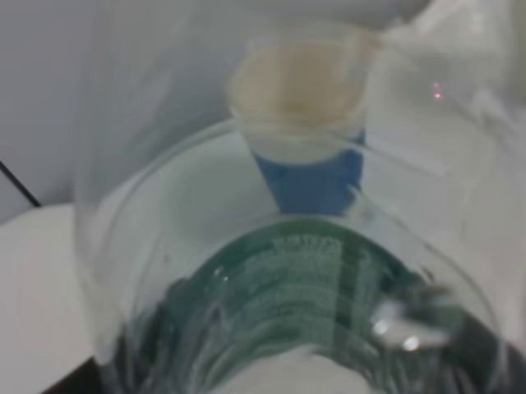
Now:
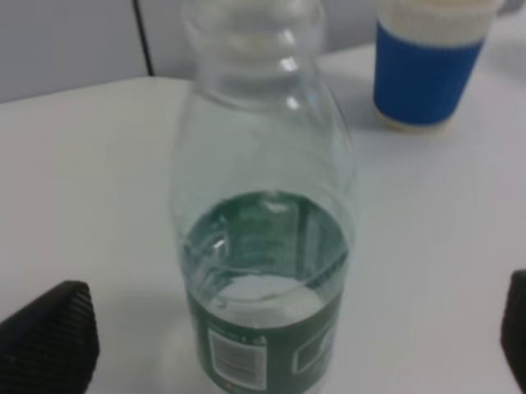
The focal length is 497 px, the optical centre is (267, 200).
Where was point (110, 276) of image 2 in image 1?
out of view
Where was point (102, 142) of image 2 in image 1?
out of view
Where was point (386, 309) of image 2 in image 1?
out of view
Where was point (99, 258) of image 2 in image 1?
out of view
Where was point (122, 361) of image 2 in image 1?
out of view
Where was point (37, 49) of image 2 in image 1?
out of view
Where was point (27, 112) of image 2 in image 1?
out of view
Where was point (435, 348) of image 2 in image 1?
out of view
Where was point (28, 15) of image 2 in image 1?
out of view
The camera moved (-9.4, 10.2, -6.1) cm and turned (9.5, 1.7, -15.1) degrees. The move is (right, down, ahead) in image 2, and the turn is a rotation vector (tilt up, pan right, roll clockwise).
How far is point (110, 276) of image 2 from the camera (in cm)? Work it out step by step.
Match in image 1: out of view, so can't triangulate
Depth by eye ≈ 23.6 cm
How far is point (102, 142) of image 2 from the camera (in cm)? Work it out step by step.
Match in image 1: out of view, so can't triangulate
Depth by eye ≈ 33.1 cm
